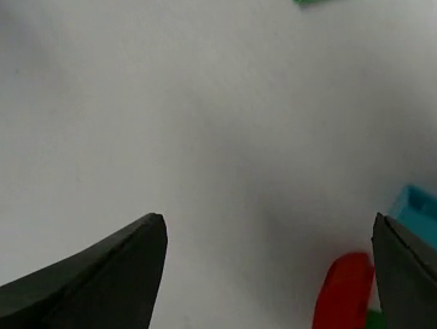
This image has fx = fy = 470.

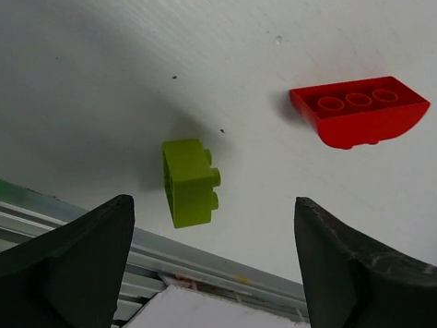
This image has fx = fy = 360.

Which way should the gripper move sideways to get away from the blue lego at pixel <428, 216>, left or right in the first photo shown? left
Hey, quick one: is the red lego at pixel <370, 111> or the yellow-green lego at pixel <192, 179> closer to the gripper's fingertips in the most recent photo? the yellow-green lego
